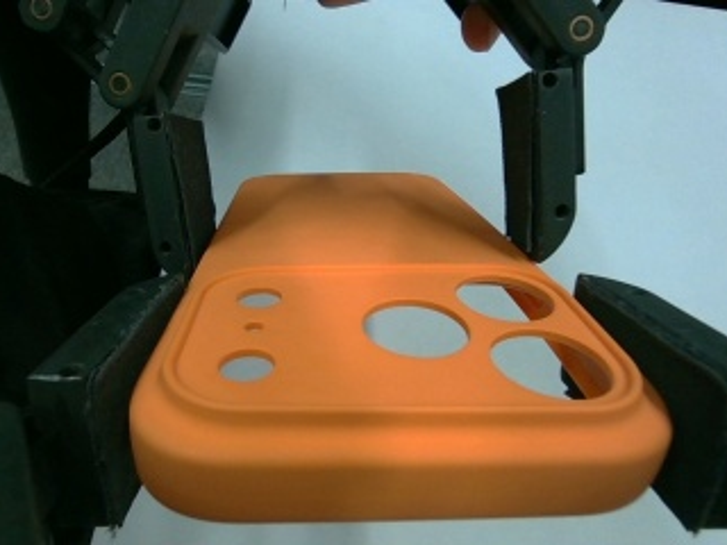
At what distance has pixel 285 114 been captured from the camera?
298 mm

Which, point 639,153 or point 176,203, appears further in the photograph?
point 639,153

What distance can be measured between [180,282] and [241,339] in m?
0.03

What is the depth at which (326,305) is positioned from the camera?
0.08 m

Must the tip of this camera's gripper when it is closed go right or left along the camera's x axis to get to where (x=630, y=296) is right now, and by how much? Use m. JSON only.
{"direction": "right", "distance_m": 0.041}

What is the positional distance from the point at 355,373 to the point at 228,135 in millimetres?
246

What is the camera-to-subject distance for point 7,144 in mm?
1012

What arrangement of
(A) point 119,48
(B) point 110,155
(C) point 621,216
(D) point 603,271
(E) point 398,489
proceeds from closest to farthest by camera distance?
(E) point 398,489, (A) point 119,48, (D) point 603,271, (C) point 621,216, (B) point 110,155

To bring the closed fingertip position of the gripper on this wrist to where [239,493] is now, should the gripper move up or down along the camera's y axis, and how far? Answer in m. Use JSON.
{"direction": "down", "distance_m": 0.018}

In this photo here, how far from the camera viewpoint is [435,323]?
0.23 meters

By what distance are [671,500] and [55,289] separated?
0.29 metres

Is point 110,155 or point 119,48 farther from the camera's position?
point 110,155

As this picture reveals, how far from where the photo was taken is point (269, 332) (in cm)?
7.0

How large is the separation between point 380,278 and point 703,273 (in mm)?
270

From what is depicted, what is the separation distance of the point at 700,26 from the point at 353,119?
1.337 ft

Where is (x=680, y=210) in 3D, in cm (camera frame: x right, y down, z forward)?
(19.5, -3.9, 31.5)

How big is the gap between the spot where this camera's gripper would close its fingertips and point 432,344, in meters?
0.12

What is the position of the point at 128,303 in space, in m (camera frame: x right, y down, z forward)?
(-0.038, 0.005, 0.076)

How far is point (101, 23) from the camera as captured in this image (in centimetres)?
10.5

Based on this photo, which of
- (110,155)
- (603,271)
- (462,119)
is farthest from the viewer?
(110,155)

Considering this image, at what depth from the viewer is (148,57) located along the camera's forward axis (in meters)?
0.09

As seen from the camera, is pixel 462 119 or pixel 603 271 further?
pixel 462 119

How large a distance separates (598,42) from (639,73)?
376 mm

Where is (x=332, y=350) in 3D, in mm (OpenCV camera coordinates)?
(-4, 11, 67)

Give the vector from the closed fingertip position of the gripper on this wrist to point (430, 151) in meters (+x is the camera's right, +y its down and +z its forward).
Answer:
(0.038, -0.080, 0.190)

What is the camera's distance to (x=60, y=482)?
2.33 inches

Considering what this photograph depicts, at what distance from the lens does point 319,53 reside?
34.3 centimetres
